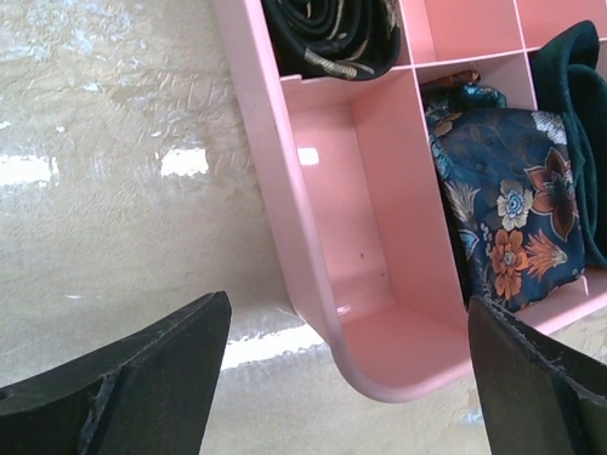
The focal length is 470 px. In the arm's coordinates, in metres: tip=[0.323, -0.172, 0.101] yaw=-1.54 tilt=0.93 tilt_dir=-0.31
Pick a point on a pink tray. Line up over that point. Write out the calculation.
Pink tray: at (339, 148)
Going straight down, the gripper lands at: (306, 290)
Gap right in the picture ≈ 0.029 m
Gap up in the picture ≈ 0.066 m
Picture right, in the arm's axes = (cos(yaw), sin(yaw)) = (cos(-1.54), sin(-1.54)) = (0.031, -1.000)
Picture up, in the arm's axes = (-sin(yaw), cos(yaw)) = (1.000, 0.031)
Move = gap right × picture right + gap up × picture up = 0.029 × (0.031, -1.000) + 0.066 × (1.000, 0.031) = (0.067, -0.027) m
Goal = tip + move = (0.323, -0.172) + (0.067, -0.027) = (0.390, -0.199) m
Distance to move = √(0.067² + (-0.027)²) = 0.072 m
Lined up before moving (within 0.02 m)? 0.072 ≥ 0.02, so no
